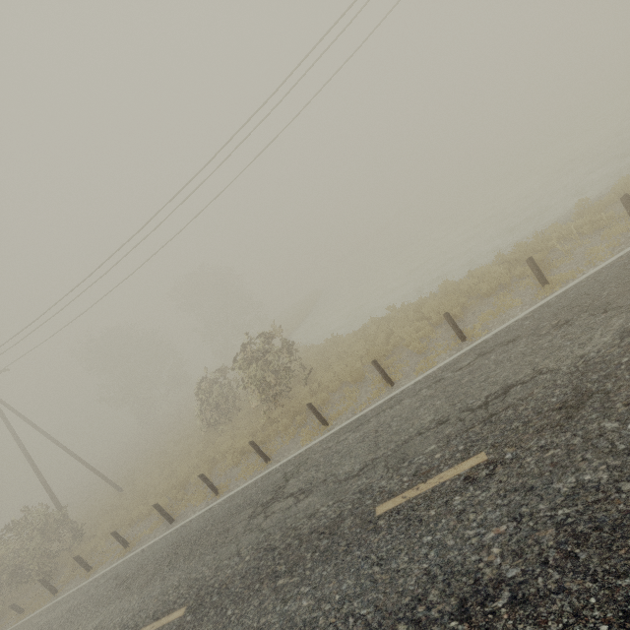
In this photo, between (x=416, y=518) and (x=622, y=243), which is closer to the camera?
(x=416, y=518)

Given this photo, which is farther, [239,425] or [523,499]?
[239,425]

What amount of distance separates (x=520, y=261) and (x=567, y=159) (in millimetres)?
14446

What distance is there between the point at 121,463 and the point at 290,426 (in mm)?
30961

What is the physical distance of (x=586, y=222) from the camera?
989 cm

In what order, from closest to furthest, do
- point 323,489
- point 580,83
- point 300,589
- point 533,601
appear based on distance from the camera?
1. point 533,601
2. point 300,589
3. point 323,489
4. point 580,83

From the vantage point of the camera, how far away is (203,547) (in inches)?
345

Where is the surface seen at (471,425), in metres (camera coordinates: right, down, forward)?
(3.00, 2.13, 6.05)

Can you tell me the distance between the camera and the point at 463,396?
22.7 feet

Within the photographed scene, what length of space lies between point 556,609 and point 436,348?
23.3ft

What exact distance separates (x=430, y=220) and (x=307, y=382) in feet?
98.8

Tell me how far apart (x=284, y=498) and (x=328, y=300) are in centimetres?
2887

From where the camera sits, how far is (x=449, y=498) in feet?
16.7

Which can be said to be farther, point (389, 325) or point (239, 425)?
point (239, 425)

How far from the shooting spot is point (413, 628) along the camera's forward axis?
396 cm

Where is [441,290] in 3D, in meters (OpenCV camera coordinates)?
(5.36, -1.02, 13.36)

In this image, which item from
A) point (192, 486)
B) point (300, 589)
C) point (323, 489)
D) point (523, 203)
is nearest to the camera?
point (300, 589)

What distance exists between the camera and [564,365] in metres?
5.77

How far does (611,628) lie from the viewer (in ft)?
9.70
